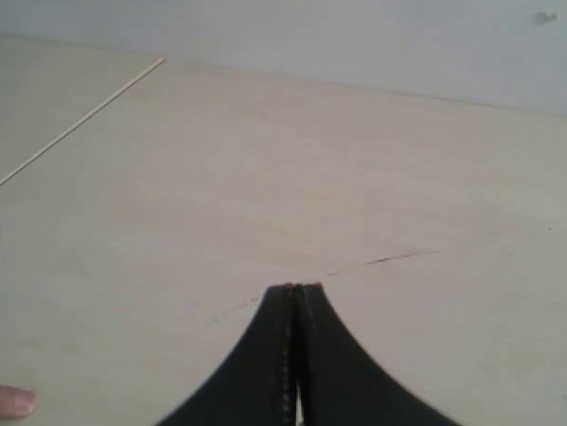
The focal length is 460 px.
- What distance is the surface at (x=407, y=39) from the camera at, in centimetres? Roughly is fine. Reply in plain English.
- The range from the camera to the surface at (x=407, y=39) is 59 cm.
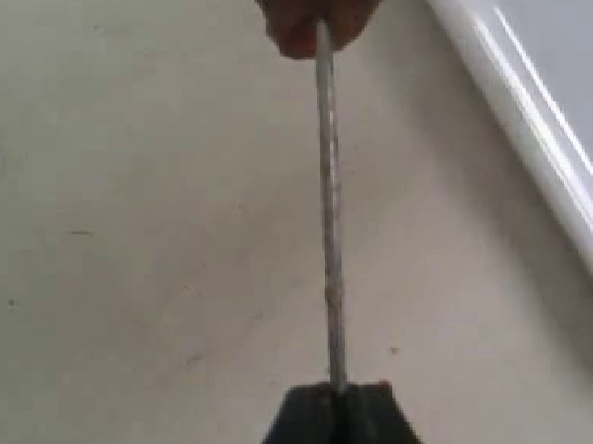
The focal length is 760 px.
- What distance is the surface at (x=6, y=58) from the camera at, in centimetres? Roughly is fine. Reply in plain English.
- The range from the camera to the surface at (x=6, y=58) is 21 cm.
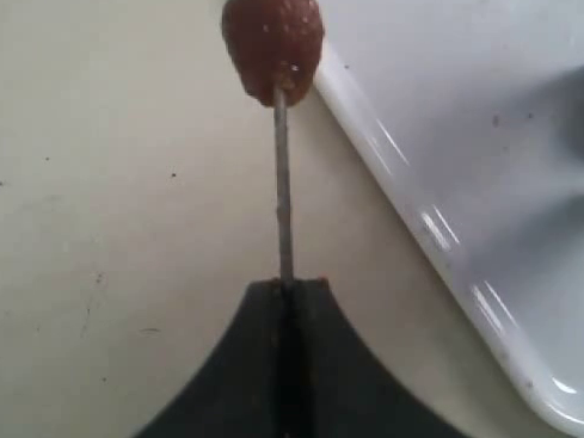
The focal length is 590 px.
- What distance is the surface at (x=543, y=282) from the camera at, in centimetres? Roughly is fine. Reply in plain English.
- The range from the camera to the surface at (x=543, y=282) is 25 cm.
